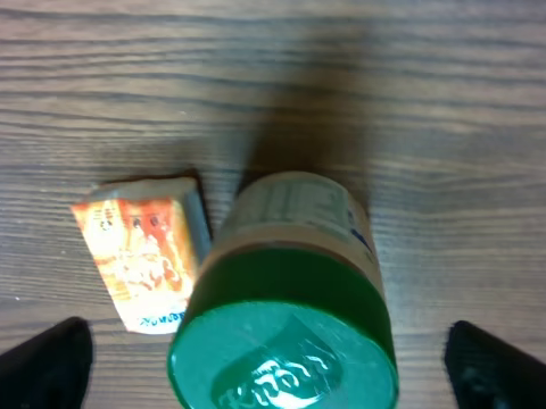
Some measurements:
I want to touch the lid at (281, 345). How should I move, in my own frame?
Right by 3 mm; down by 2 mm; back by 0 mm
